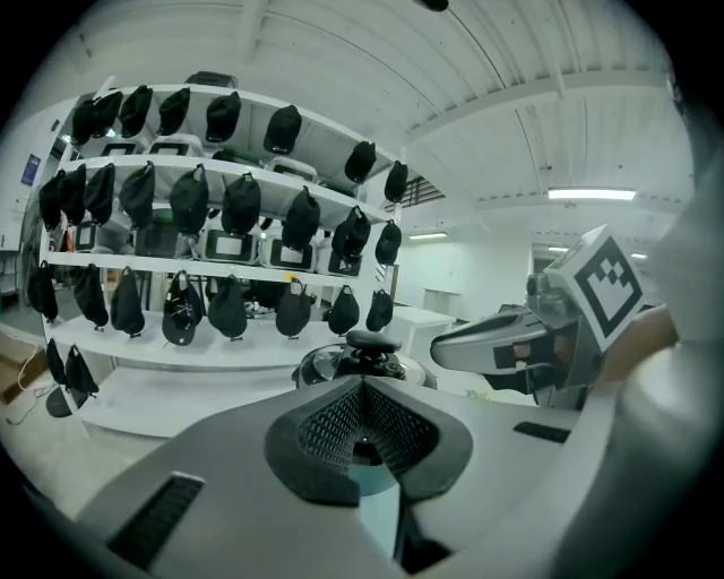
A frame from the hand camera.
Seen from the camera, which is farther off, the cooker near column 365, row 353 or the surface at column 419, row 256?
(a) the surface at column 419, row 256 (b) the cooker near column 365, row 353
a
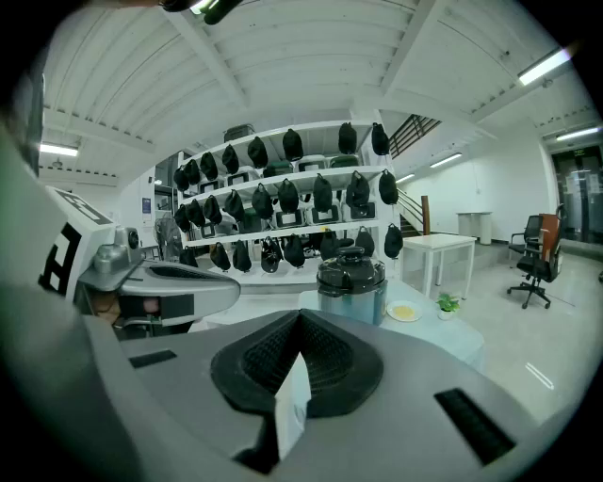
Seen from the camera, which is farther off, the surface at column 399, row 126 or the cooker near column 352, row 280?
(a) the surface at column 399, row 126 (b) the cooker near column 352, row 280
a
